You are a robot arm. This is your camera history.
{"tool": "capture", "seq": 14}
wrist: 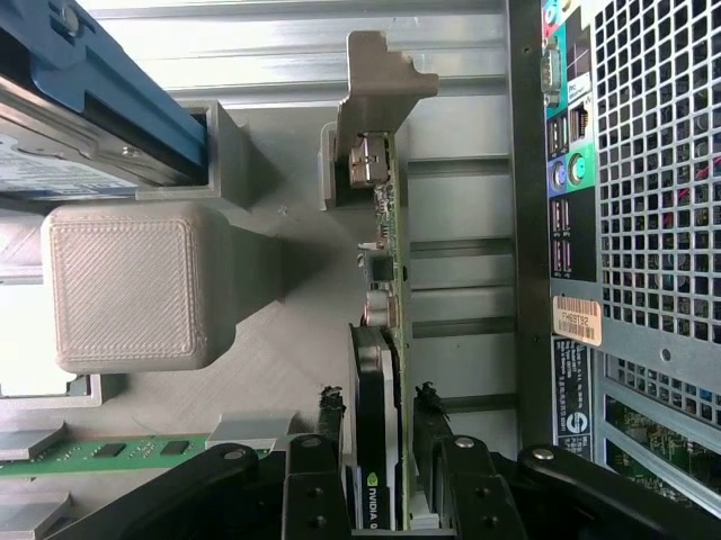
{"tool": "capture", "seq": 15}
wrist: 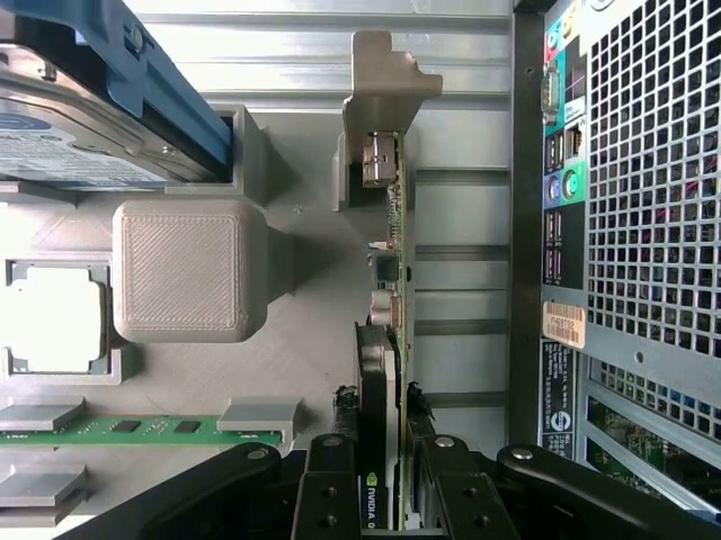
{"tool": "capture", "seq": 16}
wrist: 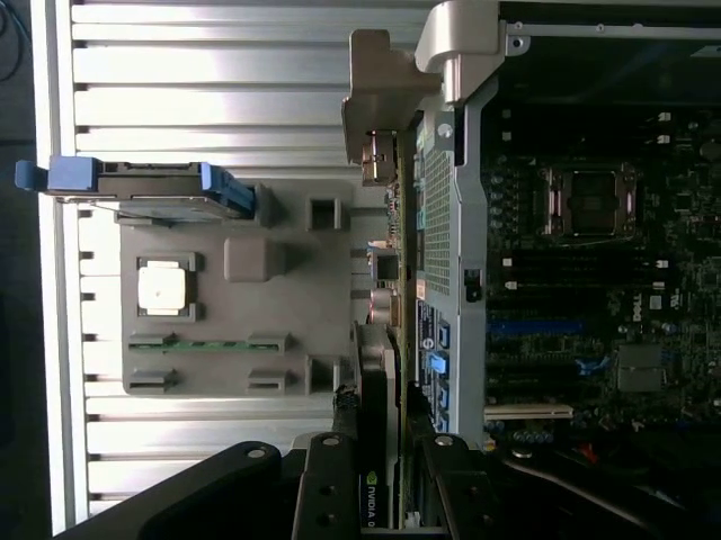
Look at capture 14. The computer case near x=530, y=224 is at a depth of twenty centimetres.
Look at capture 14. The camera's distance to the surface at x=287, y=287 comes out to twenty-one centimetres.
